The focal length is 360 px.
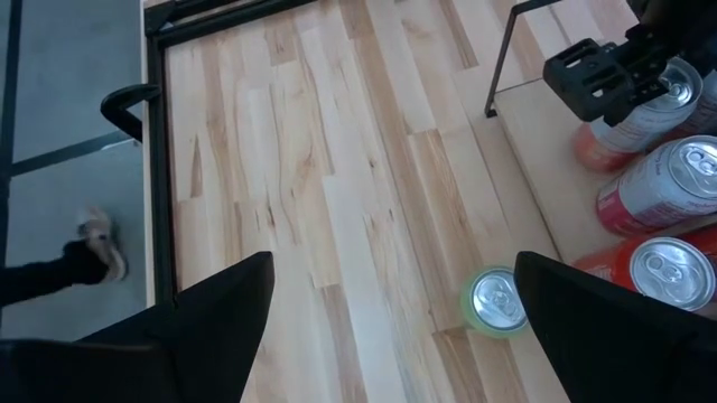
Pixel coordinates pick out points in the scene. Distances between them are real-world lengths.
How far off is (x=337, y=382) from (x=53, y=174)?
6.110 ft

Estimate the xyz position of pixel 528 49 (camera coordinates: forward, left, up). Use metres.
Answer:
(0.543, -0.251, 0.235)

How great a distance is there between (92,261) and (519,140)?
153.8 centimetres

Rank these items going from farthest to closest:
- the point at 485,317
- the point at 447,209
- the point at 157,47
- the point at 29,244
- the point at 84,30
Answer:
the point at 84,30
the point at 29,244
the point at 157,47
the point at 447,209
the point at 485,317

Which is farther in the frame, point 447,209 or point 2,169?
point 2,169

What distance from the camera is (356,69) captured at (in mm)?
582

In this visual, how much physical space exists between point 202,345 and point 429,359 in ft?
1.31

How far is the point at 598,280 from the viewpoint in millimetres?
84

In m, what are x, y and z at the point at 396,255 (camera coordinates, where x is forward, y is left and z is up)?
(0.469, -0.044, -0.065)

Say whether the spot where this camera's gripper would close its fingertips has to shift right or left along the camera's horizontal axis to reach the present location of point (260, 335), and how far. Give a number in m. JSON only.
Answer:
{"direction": "left", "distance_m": 0.037}

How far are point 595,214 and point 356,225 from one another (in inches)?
11.16

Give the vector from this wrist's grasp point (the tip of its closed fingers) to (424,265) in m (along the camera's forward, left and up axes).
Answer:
(0.349, -0.068, -0.057)

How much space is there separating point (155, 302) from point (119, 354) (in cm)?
50.5

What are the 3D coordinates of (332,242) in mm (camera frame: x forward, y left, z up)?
(488, 40, -49)

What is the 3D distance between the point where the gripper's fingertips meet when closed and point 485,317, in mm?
240

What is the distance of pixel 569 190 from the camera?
16.46 inches

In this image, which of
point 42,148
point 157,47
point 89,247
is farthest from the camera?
point 42,148

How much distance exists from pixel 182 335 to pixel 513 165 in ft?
1.61

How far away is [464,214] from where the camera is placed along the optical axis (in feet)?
1.56

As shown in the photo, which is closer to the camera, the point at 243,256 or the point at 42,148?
the point at 243,256

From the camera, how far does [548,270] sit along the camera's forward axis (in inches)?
3.55

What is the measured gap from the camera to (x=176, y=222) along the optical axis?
53.5 centimetres

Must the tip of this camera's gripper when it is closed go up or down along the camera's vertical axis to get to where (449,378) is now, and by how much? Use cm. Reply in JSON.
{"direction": "down", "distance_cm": 17.8}

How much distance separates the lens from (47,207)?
1.57 metres

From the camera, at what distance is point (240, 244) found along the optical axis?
50.8 cm

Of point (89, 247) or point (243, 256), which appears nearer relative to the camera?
point (243, 256)

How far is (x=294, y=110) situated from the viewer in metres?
0.57
